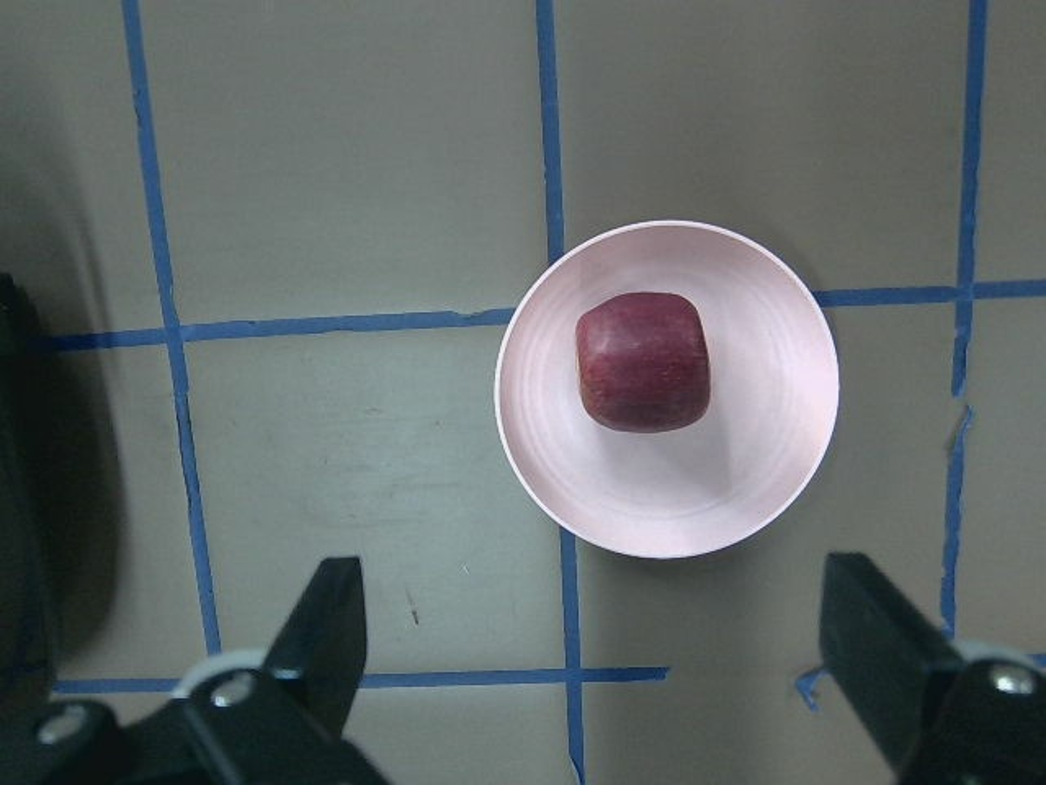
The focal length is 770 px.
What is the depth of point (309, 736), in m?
0.09
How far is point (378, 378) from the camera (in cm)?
47.2
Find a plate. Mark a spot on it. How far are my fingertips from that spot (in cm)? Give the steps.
Where the fingertips would meet: at (591, 575), depth ~ 15.9 cm
Plate: at (695, 489), depth ~ 46.7 cm
Ahead = object depth - fingertip depth = 46.7 - 15.9 = 30.8 cm
Right of the fingertips ~ 8.6 cm
Down from the fingertips ~ 2.3 cm
Total distance = sqrt(ahead**2 + right**2 + down**2) = sqrt(30.8**2 + 8.6**2 + 2.3**2) = 32.1 cm
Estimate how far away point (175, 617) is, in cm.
50.7
